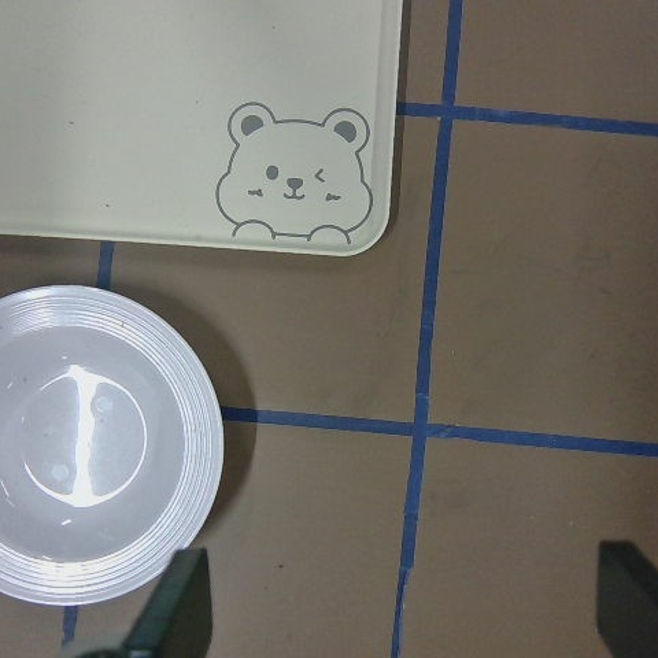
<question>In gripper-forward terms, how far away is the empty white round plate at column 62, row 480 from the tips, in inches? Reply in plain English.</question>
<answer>Depth-wise, along the approach, the empty white round plate at column 62, row 480 lies in front of the fingers by 12.0 inches.</answer>
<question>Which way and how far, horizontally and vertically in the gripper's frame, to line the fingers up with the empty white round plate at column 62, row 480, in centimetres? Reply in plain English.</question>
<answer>The alignment correction needed for the empty white round plate at column 62, row 480 in the gripper's frame is 22.8 centimetres left and 8.3 centimetres down.</answer>
